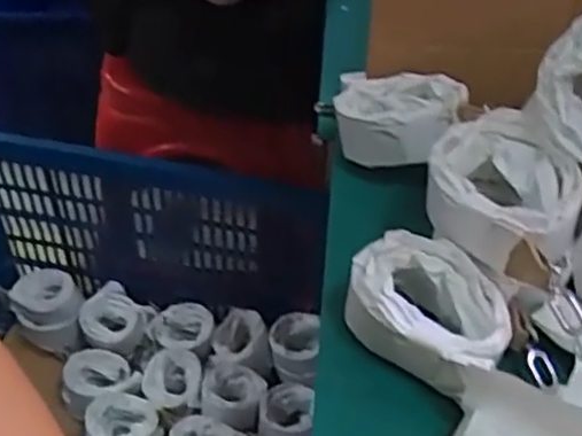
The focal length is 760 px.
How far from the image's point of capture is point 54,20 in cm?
139.4

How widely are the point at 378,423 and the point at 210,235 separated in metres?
0.747

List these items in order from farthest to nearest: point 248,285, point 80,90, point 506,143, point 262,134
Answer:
point 80,90, point 248,285, point 262,134, point 506,143

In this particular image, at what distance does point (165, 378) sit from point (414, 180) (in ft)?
2.475

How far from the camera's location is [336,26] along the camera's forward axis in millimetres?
886

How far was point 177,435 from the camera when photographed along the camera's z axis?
3.763 ft

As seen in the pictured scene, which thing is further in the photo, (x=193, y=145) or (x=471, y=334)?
(x=193, y=145)

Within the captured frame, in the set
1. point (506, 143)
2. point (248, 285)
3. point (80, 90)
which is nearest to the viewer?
point (506, 143)

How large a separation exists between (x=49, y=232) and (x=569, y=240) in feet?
3.294

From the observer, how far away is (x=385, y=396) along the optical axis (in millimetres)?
492

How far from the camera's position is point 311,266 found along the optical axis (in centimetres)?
117.8

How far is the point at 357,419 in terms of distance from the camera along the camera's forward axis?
0.497 m

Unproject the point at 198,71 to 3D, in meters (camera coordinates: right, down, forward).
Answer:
(-0.137, -0.215, 1.120)

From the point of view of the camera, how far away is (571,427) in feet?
1.309

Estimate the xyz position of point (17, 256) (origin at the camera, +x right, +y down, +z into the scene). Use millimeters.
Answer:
(-483, 68, 1350)

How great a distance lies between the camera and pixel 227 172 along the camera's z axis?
1.150 metres

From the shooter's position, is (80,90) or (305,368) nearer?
(305,368)

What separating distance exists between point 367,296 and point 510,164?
134 mm

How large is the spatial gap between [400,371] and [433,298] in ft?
0.172

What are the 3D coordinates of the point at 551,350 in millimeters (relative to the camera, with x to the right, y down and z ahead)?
(170, 86, 493)

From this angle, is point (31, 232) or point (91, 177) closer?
point (91, 177)

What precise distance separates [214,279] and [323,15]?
56.3 centimetres

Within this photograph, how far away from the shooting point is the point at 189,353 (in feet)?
4.083
